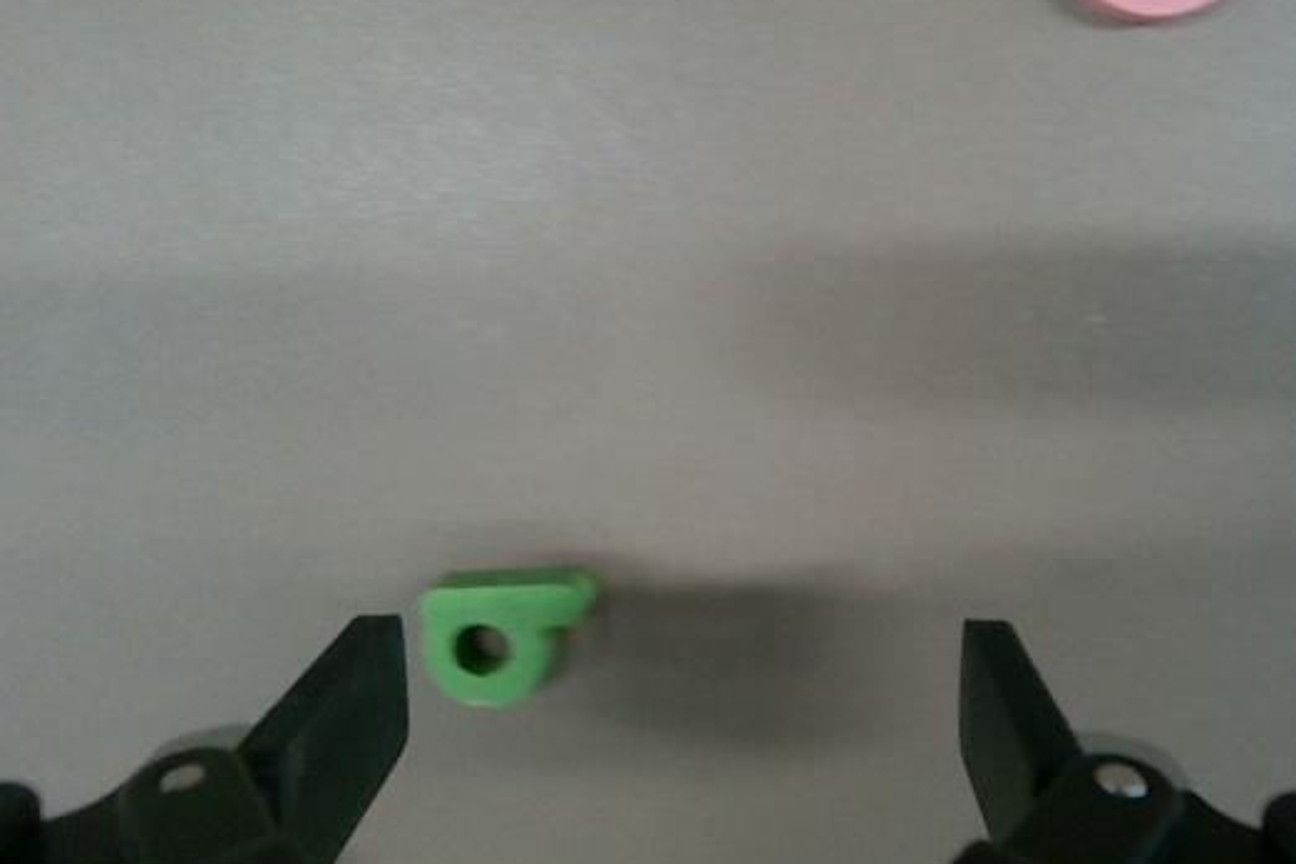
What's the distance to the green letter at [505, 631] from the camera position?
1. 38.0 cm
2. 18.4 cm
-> 2
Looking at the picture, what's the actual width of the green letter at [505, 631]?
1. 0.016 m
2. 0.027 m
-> 2
